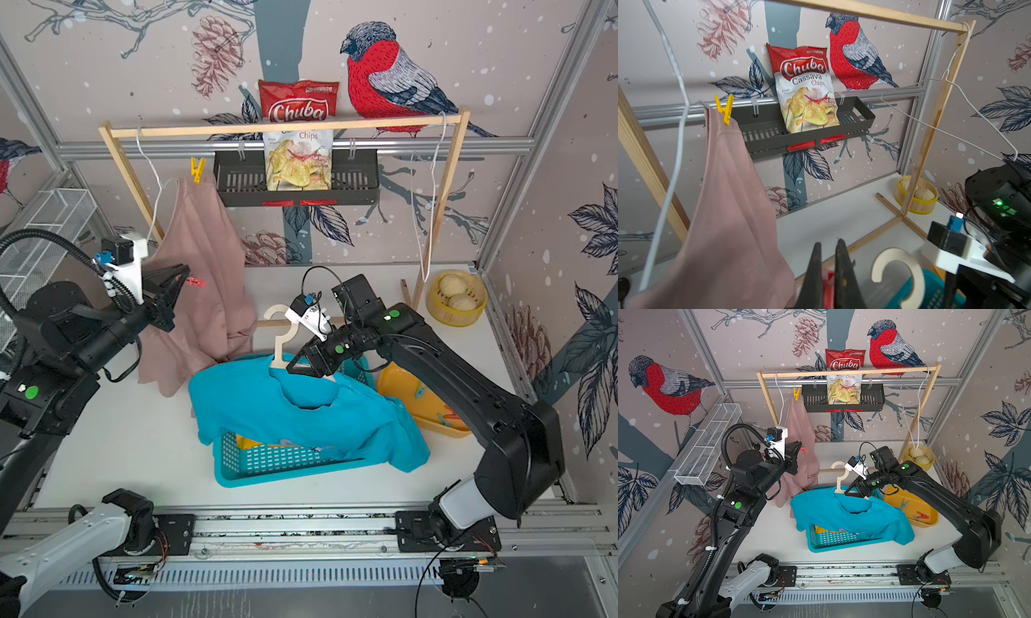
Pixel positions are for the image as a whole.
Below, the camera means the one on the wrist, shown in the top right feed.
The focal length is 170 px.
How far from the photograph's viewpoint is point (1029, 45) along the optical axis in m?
0.507

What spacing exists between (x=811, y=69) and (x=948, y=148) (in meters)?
0.682

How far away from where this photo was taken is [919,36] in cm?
69.3

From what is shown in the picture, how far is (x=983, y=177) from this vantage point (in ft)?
0.841

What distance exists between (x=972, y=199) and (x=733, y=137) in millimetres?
386

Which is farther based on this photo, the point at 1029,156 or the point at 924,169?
the point at 924,169

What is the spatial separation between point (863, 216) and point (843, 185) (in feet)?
0.645

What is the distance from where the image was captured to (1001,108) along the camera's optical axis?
0.588m

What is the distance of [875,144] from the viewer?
2.872ft

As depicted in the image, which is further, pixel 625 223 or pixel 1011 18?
pixel 1011 18

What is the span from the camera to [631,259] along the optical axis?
51.9cm

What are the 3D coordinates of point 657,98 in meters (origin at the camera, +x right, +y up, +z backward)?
(-0.387, 0.122, -0.400)

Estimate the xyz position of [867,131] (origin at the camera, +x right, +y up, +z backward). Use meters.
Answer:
(0.141, 0.070, -0.573)

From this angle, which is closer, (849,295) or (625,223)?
(849,295)

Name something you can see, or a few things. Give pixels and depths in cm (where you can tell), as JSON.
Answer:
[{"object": "chips bag", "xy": [803, 88], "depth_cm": 45.9}, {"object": "black rack", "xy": [857, 117]}]

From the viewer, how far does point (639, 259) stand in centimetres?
52.8

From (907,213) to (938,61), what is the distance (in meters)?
0.607

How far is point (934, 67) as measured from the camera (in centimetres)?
74.4
